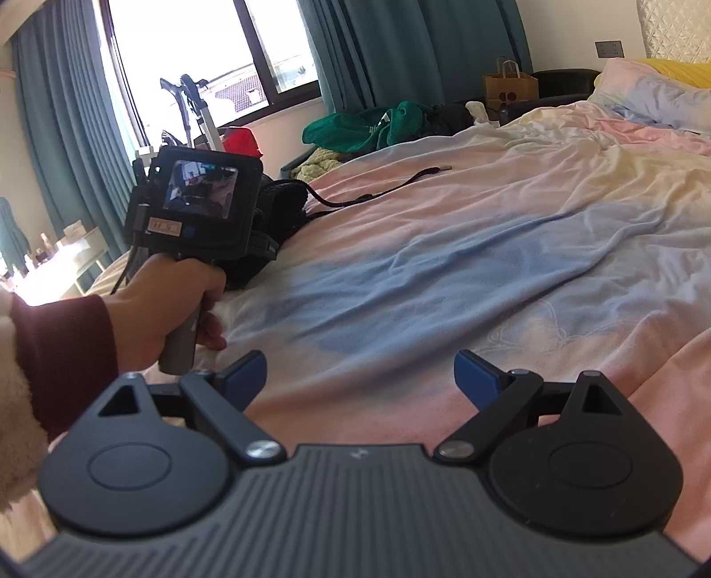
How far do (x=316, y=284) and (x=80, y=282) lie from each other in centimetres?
214.3

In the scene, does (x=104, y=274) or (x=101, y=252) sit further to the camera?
(x=101, y=252)

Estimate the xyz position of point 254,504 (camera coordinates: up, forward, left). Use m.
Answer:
(-0.036, 0.042, 0.017)

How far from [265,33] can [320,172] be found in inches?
39.55

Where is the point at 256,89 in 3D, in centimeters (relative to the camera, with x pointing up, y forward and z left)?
(109.9, 165.7, 62.1)

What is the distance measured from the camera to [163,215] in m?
0.21

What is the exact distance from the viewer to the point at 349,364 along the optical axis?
8.61 inches

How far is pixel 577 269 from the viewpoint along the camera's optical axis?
0.23 m

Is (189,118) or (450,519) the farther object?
(189,118)

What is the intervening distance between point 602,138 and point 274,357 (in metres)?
0.73

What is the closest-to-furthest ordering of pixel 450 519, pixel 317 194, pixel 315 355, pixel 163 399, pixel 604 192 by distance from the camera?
pixel 450 519 → pixel 163 399 → pixel 315 355 → pixel 604 192 → pixel 317 194

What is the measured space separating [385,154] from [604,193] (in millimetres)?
427

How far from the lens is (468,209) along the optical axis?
0.41 meters

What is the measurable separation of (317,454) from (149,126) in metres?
2.29

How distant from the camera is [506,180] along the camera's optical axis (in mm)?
465

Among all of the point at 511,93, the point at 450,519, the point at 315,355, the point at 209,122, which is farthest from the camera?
the point at 511,93

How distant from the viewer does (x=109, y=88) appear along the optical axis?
1244 millimetres

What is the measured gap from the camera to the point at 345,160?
59.53 inches

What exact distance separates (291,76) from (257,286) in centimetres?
175.2

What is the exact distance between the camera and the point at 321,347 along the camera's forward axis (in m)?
0.25

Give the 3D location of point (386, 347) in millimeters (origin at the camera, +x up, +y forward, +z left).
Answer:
(-48, 225, -16)

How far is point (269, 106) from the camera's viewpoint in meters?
1.67

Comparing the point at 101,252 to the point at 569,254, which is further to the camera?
the point at 101,252
